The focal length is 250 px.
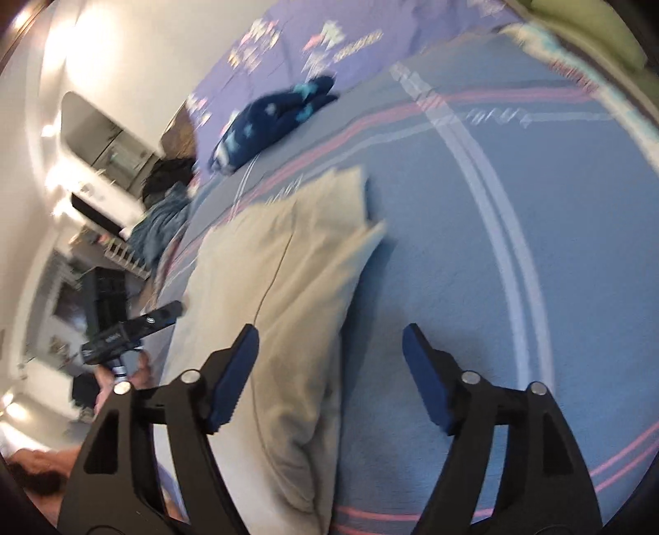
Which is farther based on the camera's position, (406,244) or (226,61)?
(226,61)

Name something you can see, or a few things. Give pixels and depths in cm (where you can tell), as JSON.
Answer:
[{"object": "blue striped bedspread", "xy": [445, 255], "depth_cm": 13.8}, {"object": "beige garment", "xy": [284, 296]}]

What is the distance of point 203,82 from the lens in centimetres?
102.3

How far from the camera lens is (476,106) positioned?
18.8cm

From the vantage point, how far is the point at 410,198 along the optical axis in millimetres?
171

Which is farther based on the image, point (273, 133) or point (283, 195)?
point (273, 133)

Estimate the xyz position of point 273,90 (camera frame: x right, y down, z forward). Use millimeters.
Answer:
(-210, -629, 762)

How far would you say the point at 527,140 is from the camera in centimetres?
14.7

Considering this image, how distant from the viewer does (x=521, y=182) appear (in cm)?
13.4

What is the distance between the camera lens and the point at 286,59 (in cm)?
71.4

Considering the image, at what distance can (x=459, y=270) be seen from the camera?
5.11 inches

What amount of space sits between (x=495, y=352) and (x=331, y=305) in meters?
0.09

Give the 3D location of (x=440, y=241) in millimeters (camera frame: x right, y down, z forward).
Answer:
(67, -12, 144)

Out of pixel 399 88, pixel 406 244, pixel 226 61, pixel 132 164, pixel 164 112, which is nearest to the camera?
pixel 406 244

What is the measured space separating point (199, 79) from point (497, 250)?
1.67m

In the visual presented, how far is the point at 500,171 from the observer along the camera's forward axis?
0.14 metres

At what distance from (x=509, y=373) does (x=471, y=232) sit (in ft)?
0.28

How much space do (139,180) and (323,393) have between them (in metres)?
4.33
